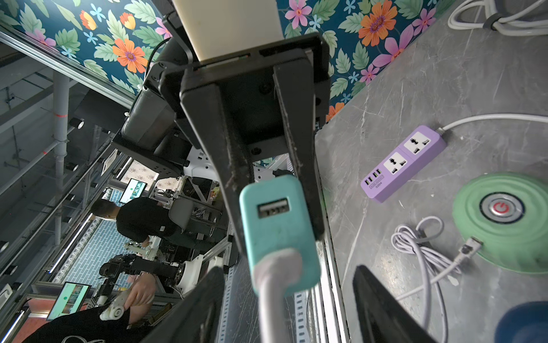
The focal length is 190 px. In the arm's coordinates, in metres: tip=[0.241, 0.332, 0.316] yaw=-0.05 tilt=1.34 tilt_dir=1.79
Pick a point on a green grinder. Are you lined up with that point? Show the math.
Green grinder: at (501, 204)
Spot straight below the gripper: (465, 330)
Gap right in the picture ≈ 0.099 m
Gap up in the picture ≈ 0.075 m
Picture right, in the arm's axes = (cos(yaw), sin(yaw)) = (cos(-0.05), sin(-0.05)) = (0.999, -0.050)
Picture up, in the arm's axes = (-sin(yaw), cos(yaw)) = (0.050, 0.999)
Move = gap right * picture right + gap up * picture up = 0.099 * (0.999, -0.050) + 0.075 * (0.050, 0.999) = (0.103, 0.070) m
New position = tip + move = (0.241, 0.332) + (0.103, 0.070) = (0.344, 0.402) m
Length of the move = sqrt(0.103^2 + 0.070^2) = 0.125 m
Lined up (within 0.02 m)? 0.125 >= 0.02, so no
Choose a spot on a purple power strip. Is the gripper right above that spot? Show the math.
Purple power strip: at (423, 145)
Spot straight below the gripper: (465, 330)
Gap right in the picture ≈ 0.073 m (measured parallel to the ground, though from here the point appears left of the landing spot)
Gap up in the picture ≈ 0.237 m
Picture right, in the arm's axes = (cos(yaw), sin(yaw)) = (cos(-0.05), sin(-0.05)) = (0.999, -0.050)
Picture up, in the arm's axes = (-sin(yaw), cos(yaw)) = (0.050, 0.999)
Move = gap right * picture right + gap up * picture up = 0.073 * (0.999, -0.050) + 0.237 * (0.050, 0.999) = (0.085, 0.233) m
New position = tip + move = (0.241, 0.332) + (0.085, 0.233) = (0.326, 0.565) m
Length of the move = sqrt(0.085^2 + 0.233^2) = 0.248 m
Lined up (within 0.02 m)? 0.248 >= 0.02, so no
